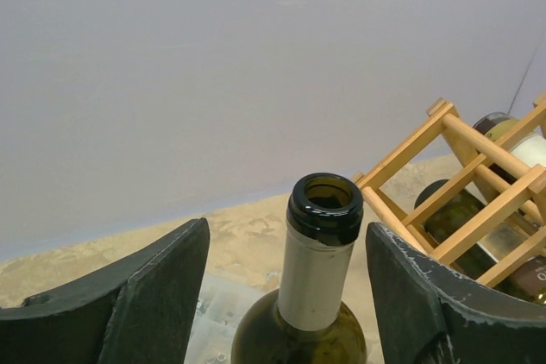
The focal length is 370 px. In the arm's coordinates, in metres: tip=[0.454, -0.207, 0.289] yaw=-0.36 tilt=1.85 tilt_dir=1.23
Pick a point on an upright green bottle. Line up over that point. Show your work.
Upright green bottle: pixel (314, 295)
Spot straight below the gripper: (286, 229)
Error right in the image ≈ 0.014 m
Error up in the image ≈ -0.008 m
Image right, in the arm's axes = (cos(yaw), sin(yaw)) = (cos(-0.36), sin(-0.36)) = (0.936, -0.352)
Image up, in the arm's axes = (-sin(yaw), cos(yaw)) = (0.352, 0.936)
Move = error right × image right + error up × image up = 0.014 × (0.936, -0.352) + (-0.008) × (0.352, 0.936) = (0.010, -0.012) m
Target = tip + move = (0.454, -0.207) + (0.010, -0.012) = (0.464, -0.219) m
Distance to move = √(0.010² + (-0.012)²) = 0.016 m
Lined up to begin with (within 0.02 m)? 0.016 < 0.02, so yes
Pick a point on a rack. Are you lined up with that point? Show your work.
Rack: pixel (486, 150)
Spot straight below the gripper: (286, 229)
Error right in the image ≈ 0.164 m
Error up in the image ≈ 0.159 m
Image right, in the arm's axes = (cos(yaw), sin(yaw)) = (cos(-0.36), sin(-0.36)) = (0.936, -0.352)
Image up, in the arm's axes = (-sin(yaw), cos(yaw)) = (0.352, 0.936)
Move = error right × image right + error up × image up = 0.164 × (0.936, -0.352) + 0.159 × (0.352, 0.936) = (0.209, 0.091) m
Target = tip + move = (0.454, -0.207) + (0.209, 0.091) = (0.663, -0.116) m
Distance to move = √(0.209² + 0.091²) = 0.228 m
Lined up (within 0.02 m)? 0.228 ≥ 0.02, so no
